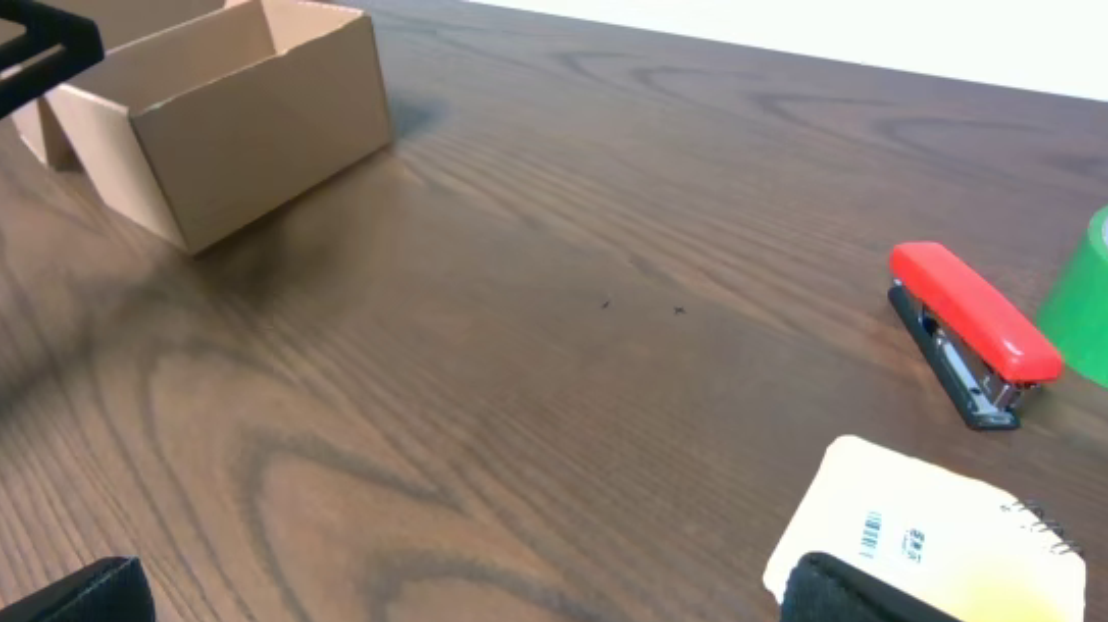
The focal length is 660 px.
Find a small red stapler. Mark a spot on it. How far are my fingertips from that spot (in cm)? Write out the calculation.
Where the fingertips would meet: pixel (461, 607), depth ≈ 9.5 cm
Small red stapler: pixel (992, 357), depth ≈ 25.9 cm
Forward = object depth − fingertip depth = 25.9 − 9.5 = 16.4 cm
Right of the fingertips ≈ 21.0 cm
Down from the fingertips ≈ -3.7 cm
Total distance = √(forward² + right² + down²) = √(16.4² + 21.0² + (-3.7)²) = 26.9 cm
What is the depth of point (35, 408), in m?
0.352
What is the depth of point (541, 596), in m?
0.244
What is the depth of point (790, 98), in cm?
51.8
